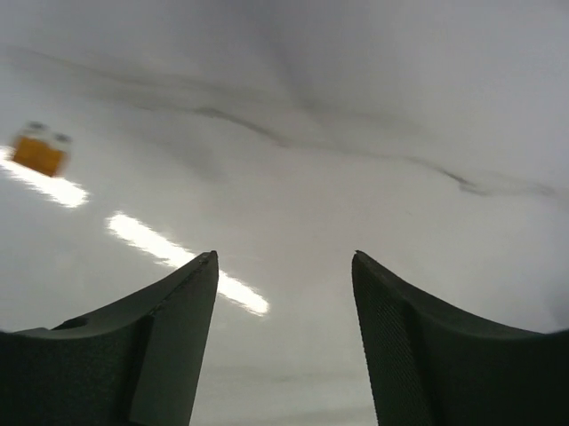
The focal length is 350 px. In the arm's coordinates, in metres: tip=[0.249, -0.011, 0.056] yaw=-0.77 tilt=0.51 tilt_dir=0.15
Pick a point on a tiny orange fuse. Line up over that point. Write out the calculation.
Tiny orange fuse: pixel (40, 150)
Where the gripper would land: (243, 206)
Gap right in the image ≈ -0.088 m
Gap up in the image ≈ 0.040 m
Image right, in the arm's axes = (cos(yaw), sin(yaw)) = (cos(-0.77), sin(-0.77)) = (0.718, -0.696)
Image up, in the arm's axes = (-sin(yaw), cos(yaw)) = (0.696, 0.718)
Move = gap right × image right + gap up × image up = -0.088 × (0.718, -0.696) + 0.040 × (0.696, 0.718) = (-0.035, 0.090) m
Target = tip + move = (0.249, -0.011) + (-0.035, 0.090) = (0.214, 0.079) m
Length of the move = √((-0.035)² + 0.090²) = 0.097 m
Lined up already (within 0.02 m)? 0.097 ≥ 0.02, so no
